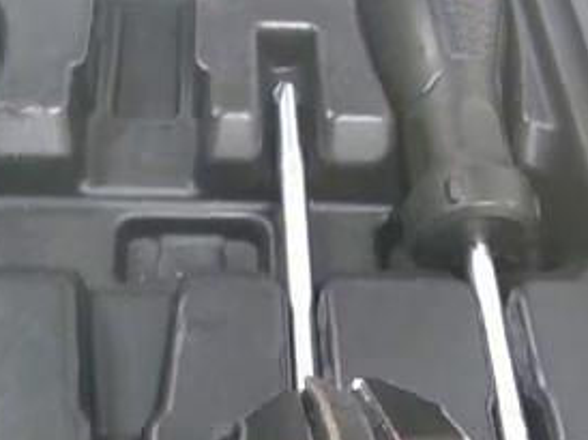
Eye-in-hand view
[request] What distance separates the surface at x=447, y=164 from the screwdriver shaft located at x=295, y=241 (meters)? Leave out the unit.
[reply] 0.027
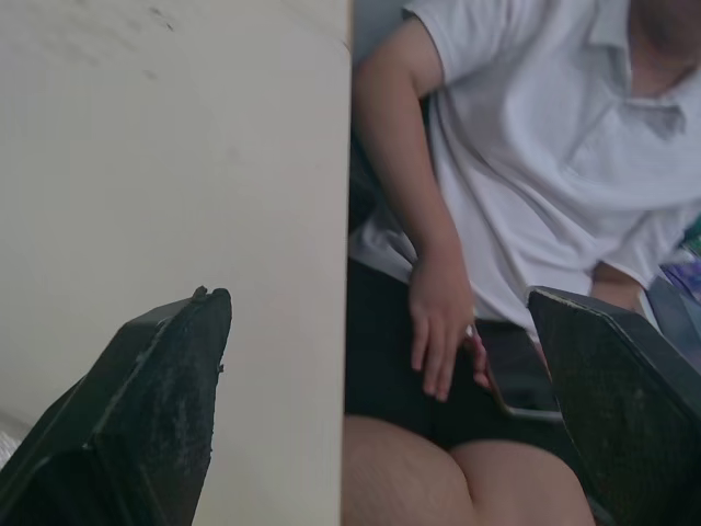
[request] What distance separates the white shirt located at x=547, y=141 from the surface at x=112, y=41 (meters)? Leave out the unit.
[reply] 0.515
